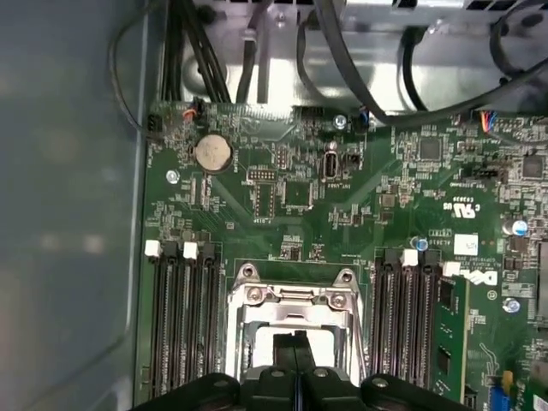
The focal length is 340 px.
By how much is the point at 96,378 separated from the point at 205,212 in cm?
9.7

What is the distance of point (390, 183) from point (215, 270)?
0.110 meters

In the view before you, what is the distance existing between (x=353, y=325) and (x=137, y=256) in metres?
0.128

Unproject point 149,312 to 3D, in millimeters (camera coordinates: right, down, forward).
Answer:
(-70, 59, 194)

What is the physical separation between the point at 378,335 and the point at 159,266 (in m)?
0.128

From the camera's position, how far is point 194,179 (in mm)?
196

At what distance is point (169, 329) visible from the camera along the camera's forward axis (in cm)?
19.3

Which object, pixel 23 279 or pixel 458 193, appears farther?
pixel 458 193

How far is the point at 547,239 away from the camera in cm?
18.8

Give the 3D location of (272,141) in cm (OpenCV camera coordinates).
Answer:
(0.0, -3.9, 19.5)

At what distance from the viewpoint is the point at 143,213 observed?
197 millimetres

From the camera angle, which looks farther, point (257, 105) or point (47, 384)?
point (257, 105)

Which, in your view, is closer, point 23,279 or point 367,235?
point 23,279

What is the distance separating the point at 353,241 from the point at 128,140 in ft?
0.441

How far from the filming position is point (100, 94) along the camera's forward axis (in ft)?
0.497

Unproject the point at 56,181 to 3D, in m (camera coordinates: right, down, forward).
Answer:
(-0.080, -0.010, 0.125)

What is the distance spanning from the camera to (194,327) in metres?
0.192

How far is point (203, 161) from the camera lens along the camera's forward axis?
190 mm

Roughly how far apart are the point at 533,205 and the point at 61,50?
9.47 inches

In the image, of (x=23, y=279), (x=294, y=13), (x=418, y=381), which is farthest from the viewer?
(x=294, y=13)

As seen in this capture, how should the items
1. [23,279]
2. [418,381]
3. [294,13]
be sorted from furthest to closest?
[294,13] > [418,381] > [23,279]

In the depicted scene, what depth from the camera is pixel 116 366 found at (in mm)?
177

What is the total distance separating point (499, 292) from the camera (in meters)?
0.189
